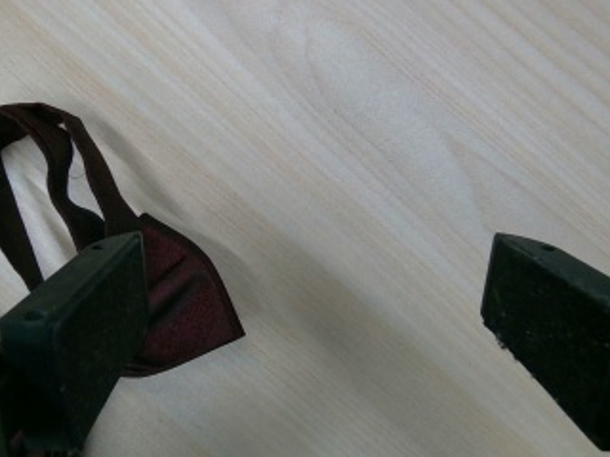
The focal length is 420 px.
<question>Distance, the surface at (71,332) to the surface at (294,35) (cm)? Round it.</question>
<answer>14 cm</answer>
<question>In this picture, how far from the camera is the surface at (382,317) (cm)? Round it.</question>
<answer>16 cm</answer>
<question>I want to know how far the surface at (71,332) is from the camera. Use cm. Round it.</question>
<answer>6 cm</answer>
